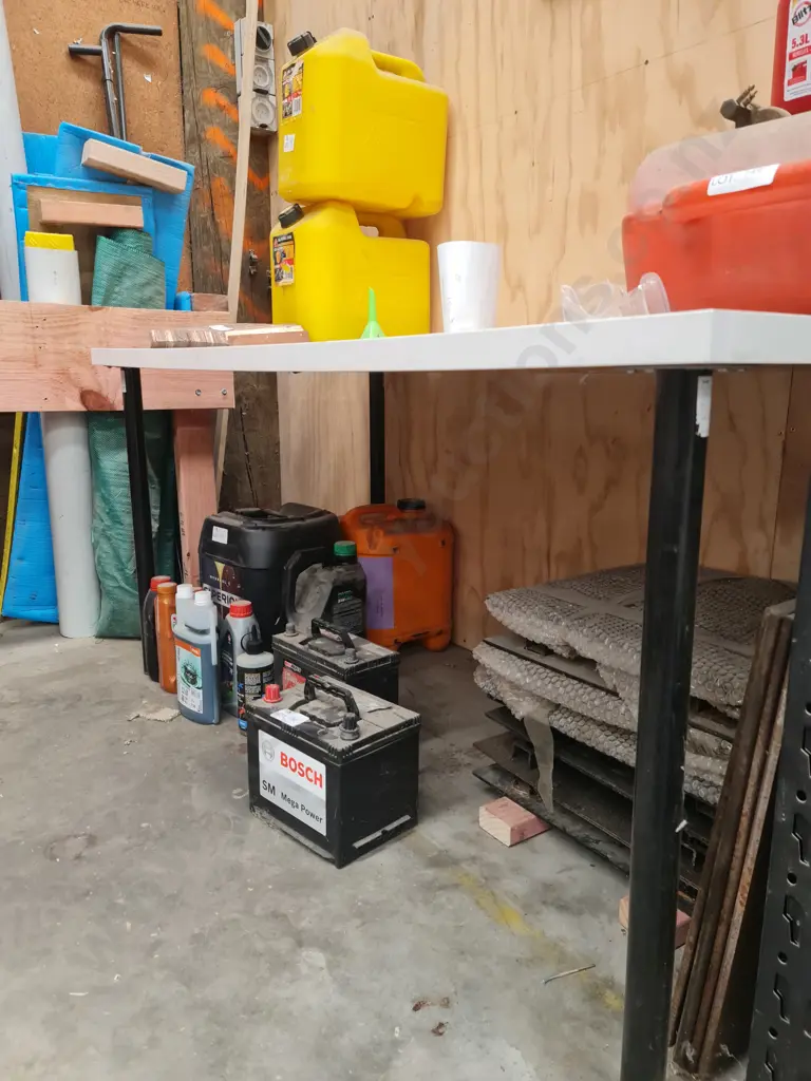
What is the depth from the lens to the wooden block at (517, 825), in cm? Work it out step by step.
Edge pixels: (481, 806), (531, 838)
Actual size parallel to the image plane: about 9.3 cm
Apparent size = sqrt((531 - 481)^2 + (838 - 806)^2) = 59 px
Focal length: about 780 px
Distance from the camera = focal length * actual size / apparent size = 780 * 9.3 / 59 = 122.9 cm
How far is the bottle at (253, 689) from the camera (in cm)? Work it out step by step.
Edge pixels: (245, 651), (245, 730)
Actual size parallel to the image plane: about 15.8 cm
Apparent size = 730 - 651 = 79 px
Distance from the camera = focal length * actual size / apparent size = 780 * 15.8 / 79 = 156.0 cm
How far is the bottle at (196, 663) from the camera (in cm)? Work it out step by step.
Edge pixels: (192, 586), (196, 723)
Actual size parallel to the image plane: about 28.6 cm
Apparent size = sqrt((196 - 192)^2 + (723 - 586)^2) = 137 px
Distance from the camera = focal length * actual size / apparent size = 780 * 28.6 / 137 = 162.8 cm
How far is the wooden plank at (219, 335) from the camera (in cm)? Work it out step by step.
Edge pixels: (150, 339), (306, 332)
Actual size parallel to the image plane: about 28.5 cm
Apparent size = sqrt((306 - 150)^2 + (339 - 332)^2) = 156 px
Distance from the camera = focal length * actual size / apparent size = 780 * 28.5 / 156 = 142.5 cm
